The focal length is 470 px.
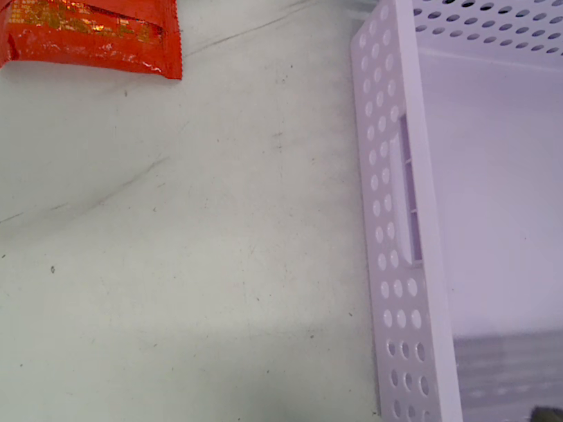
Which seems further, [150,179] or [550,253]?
[550,253]

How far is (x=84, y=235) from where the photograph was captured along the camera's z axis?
0.24 metres

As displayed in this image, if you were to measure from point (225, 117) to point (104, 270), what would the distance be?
0.11 m

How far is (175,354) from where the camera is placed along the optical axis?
0.25m

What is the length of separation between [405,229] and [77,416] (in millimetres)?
182

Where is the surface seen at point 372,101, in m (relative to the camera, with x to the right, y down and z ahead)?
(0.055, -0.064, 0.285)

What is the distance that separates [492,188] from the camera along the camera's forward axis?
1.124 feet

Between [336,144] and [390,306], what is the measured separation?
101 mm

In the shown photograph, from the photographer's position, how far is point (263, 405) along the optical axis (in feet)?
0.86

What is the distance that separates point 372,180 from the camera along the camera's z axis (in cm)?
28.7

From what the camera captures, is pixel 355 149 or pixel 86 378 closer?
pixel 86 378

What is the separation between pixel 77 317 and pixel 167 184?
80 millimetres

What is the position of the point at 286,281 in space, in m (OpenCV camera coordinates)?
(0.003, 0.038, 0.279)

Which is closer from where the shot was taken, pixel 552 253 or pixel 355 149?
pixel 355 149

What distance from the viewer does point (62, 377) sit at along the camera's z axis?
0.754 feet

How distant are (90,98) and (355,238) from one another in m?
0.18

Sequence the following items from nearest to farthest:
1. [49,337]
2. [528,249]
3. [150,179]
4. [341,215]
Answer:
[49,337] < [150,179] < [341,215] < [528,249]

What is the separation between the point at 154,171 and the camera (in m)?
0.26

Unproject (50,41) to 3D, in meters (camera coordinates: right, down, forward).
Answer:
(-0.121, -0.083, 0.232)

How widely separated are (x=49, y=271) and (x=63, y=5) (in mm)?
131

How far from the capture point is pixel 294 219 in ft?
0.94

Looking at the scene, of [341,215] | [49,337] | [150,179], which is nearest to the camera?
[49,337]

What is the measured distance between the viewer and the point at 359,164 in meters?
0.30
